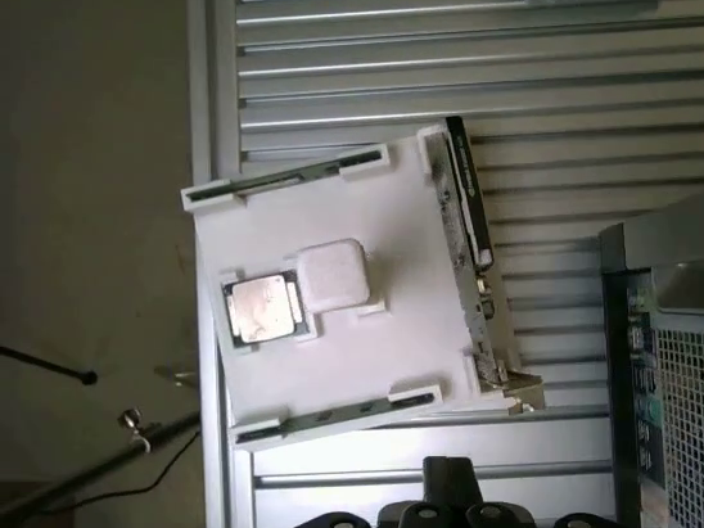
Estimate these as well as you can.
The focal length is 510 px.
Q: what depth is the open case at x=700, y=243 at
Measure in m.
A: 0.226 m
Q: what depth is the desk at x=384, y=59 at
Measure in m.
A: 0.376 m
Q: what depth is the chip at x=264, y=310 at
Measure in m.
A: 0.348 m
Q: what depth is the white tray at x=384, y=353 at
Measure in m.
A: 0.358 m
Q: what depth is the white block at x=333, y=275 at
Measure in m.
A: 0.217 m
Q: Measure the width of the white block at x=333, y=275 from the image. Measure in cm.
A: 2.9 cm
